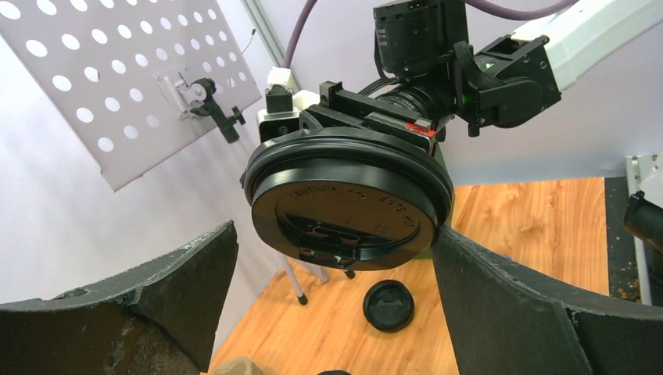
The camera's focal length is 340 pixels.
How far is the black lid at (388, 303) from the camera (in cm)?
62.7
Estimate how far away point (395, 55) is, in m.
0.276
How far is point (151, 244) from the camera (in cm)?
67.1
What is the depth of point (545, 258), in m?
0.588
